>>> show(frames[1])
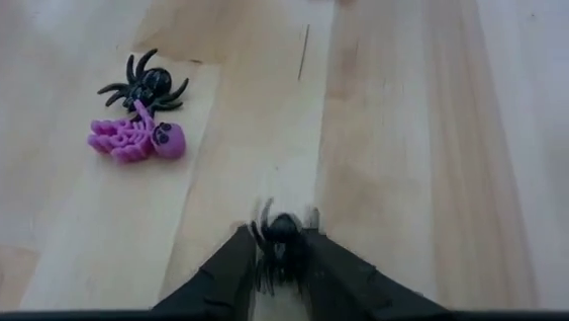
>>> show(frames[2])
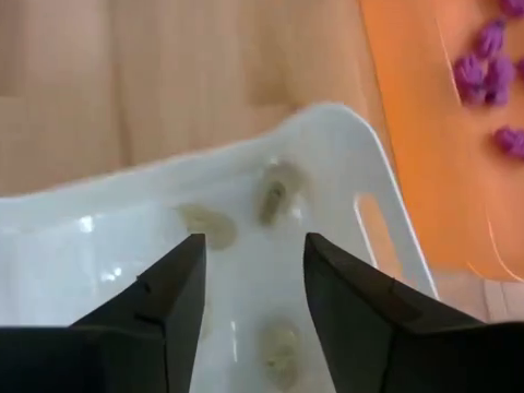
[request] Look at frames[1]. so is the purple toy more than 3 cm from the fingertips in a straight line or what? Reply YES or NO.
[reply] YES.
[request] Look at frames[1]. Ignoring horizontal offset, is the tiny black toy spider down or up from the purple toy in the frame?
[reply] Up.
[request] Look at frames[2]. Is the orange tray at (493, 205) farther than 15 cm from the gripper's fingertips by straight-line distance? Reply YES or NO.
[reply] YES.
